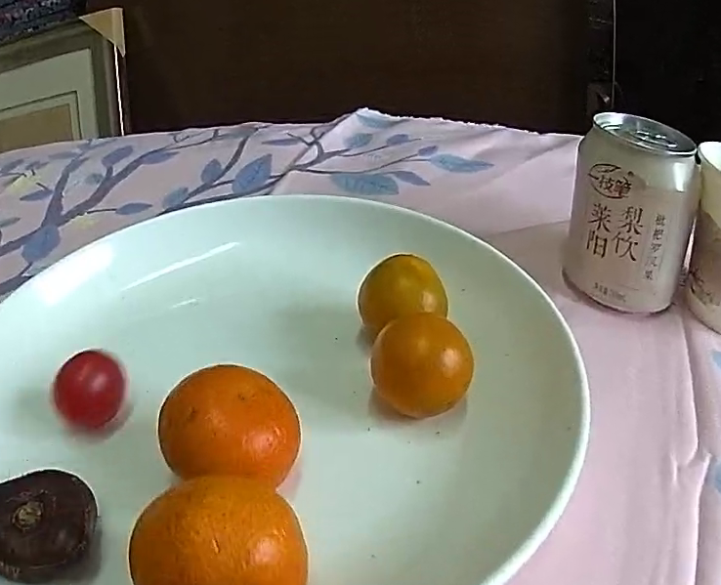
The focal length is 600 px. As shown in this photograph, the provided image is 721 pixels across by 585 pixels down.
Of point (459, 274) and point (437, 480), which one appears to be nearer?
point (437, 480)

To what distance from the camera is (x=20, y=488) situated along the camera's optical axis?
0.541 ft

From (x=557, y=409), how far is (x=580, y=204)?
0.439 ft

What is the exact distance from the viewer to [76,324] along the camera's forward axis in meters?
0.269

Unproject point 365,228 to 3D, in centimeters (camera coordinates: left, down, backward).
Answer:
(-0.3, -3.3, -30.7)

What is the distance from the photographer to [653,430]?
226 millimetres

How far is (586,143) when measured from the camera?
0.280 metres

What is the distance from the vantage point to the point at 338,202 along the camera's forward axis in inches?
12.42

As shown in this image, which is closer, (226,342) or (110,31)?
(226,342)

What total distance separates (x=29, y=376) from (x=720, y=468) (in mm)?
301

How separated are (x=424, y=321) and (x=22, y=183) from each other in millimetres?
417

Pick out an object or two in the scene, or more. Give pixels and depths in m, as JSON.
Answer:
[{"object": "can", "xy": [630, 225], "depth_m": 0.268}]

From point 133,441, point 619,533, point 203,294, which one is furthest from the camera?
point 203,294

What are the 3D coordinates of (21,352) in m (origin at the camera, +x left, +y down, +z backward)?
(0.154, 0.022, -0.246)

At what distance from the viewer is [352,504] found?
19.2 cm

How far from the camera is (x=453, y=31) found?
3.145 ft

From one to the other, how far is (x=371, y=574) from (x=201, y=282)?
0.181 m

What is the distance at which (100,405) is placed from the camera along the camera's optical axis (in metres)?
0.216
